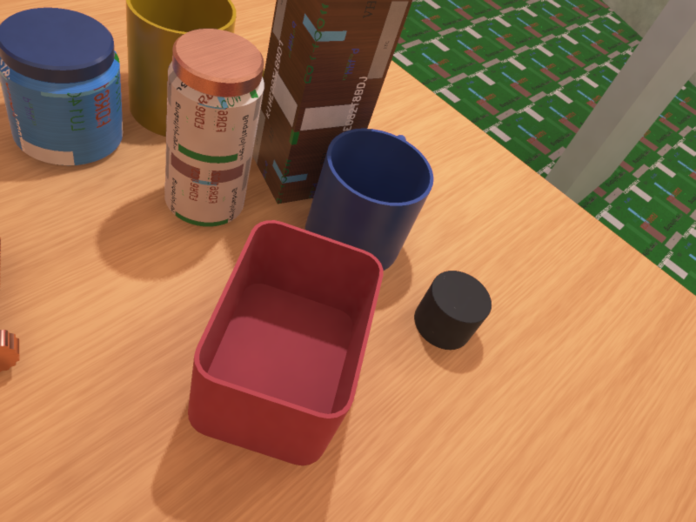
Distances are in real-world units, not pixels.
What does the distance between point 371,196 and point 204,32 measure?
0.21 m

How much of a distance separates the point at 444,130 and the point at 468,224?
0.14 meters

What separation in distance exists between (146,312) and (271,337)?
0.09 m

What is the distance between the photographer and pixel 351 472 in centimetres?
39.4

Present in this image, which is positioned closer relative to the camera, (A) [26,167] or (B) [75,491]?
(B) [75,491]

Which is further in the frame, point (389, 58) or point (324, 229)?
point (324, 229)

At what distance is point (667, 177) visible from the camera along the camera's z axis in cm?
200.9

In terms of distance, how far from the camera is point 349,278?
44.1 cm

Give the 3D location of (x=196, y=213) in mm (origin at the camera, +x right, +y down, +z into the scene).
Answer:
(-122, -38, 474)

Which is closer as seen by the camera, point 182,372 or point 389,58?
point 182,372

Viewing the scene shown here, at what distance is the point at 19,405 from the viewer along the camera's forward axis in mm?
367

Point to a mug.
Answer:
(375, 177)

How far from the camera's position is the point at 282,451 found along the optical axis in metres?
0.38

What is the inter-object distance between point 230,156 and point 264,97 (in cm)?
9.8

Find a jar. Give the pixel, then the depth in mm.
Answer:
(61,85), 436 mm

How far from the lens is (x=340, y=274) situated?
1.443ft

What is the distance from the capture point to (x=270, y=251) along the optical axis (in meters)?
0.44

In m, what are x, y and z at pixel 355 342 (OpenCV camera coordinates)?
(0.005, 0.057, 0.413)

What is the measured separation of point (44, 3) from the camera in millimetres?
627
